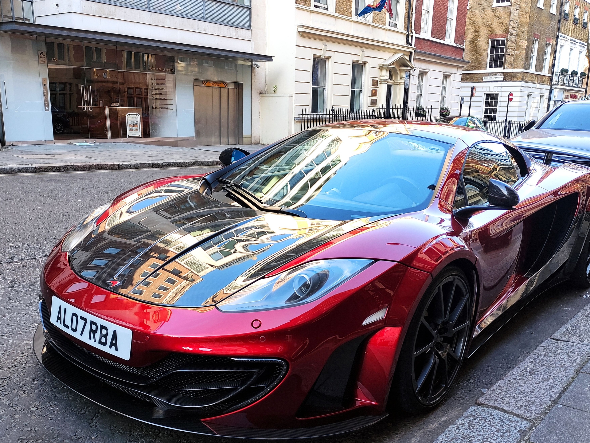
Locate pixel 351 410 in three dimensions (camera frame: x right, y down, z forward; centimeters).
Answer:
(22, 74, 217)

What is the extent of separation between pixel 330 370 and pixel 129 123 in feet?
56.2

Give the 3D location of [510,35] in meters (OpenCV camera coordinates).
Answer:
(15.45, -13.33, 40.93)

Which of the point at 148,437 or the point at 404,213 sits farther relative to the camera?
the point at 404,213

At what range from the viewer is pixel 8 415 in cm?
234

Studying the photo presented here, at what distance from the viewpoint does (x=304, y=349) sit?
6.60 ft

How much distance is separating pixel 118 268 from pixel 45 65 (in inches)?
588

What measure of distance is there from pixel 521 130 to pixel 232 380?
25.7ft

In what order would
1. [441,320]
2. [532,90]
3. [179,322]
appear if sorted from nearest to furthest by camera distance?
[179,322] → [441,320] → [532,90]

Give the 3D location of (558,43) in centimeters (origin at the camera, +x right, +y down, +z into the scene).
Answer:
(2117, -1428, 4586)

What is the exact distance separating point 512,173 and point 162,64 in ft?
52.9

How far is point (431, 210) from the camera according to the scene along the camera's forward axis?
280 cm

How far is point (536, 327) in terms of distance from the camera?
12.8ft

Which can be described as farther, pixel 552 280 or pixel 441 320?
pixel 552 280

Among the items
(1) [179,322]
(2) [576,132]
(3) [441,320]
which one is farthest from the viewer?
(2) [576,132]

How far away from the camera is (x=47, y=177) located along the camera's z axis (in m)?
10.5

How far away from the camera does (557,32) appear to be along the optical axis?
3892 centimetres

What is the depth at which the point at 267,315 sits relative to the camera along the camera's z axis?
203cm

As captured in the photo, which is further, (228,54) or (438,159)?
(228,54)

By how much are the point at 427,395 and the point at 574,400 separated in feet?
2.67

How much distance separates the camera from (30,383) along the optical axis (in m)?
2.64

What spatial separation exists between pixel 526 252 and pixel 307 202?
1.58 metres

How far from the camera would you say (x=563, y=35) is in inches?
1838
